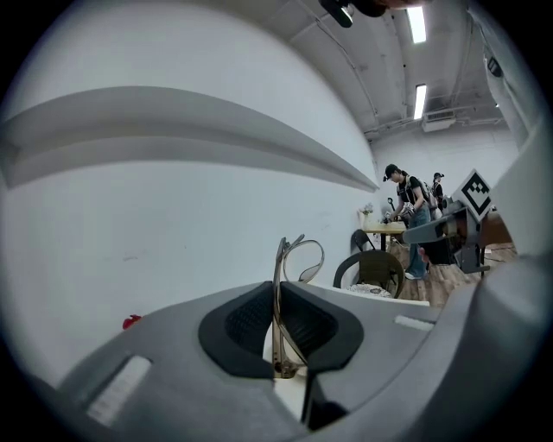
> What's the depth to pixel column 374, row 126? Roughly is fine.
2639 mm
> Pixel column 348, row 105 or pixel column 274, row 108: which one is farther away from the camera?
pixel column 348, row 105
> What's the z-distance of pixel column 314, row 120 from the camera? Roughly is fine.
697 mm
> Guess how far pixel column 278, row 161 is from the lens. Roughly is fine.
681 mm
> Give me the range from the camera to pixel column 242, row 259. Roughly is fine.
499 mm
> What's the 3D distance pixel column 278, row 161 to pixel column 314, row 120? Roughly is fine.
390 mm
